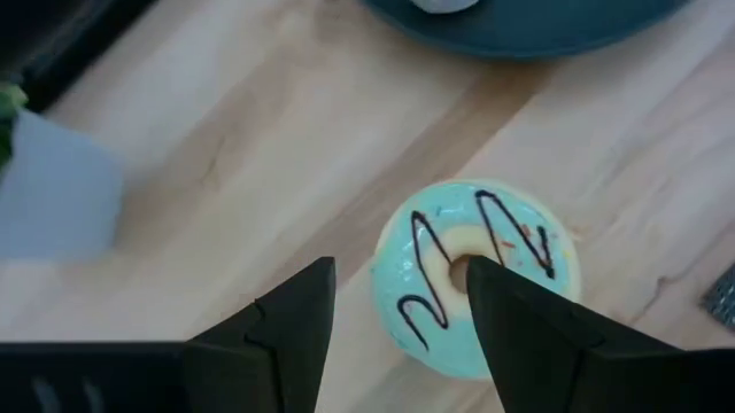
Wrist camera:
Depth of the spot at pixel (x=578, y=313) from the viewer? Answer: approximately 6.9cm
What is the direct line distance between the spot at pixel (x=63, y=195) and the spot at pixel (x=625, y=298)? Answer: approximately 25.9cm
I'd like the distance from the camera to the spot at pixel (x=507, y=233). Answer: approximately 14.8cm
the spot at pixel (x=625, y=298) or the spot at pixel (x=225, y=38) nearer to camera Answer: the spot at pixel (x=625, y=298)
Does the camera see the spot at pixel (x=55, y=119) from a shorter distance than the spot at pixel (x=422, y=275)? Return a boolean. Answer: false
